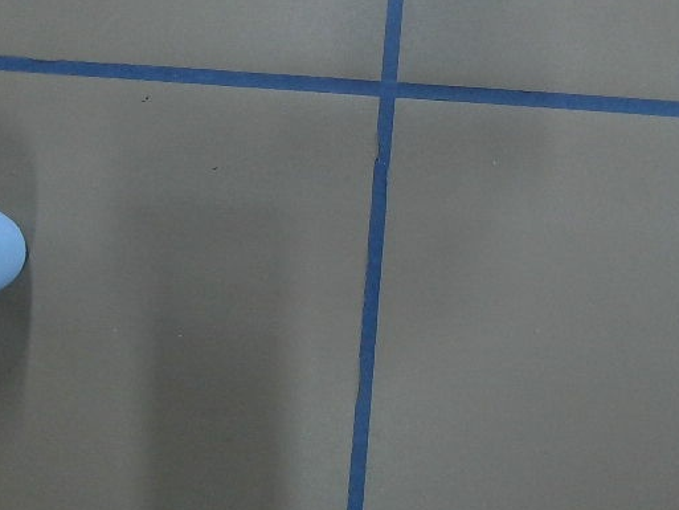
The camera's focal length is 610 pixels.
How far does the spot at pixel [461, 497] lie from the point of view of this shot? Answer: About 40.0 cm.
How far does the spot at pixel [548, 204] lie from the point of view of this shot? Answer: About 39.5 cm.
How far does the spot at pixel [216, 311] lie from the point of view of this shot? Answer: About 40.7 cm.
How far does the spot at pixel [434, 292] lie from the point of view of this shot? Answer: About 40.0 cm.
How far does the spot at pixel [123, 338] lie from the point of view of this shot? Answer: About 41.0 cm.
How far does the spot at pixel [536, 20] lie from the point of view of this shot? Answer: About 39.4 cm.
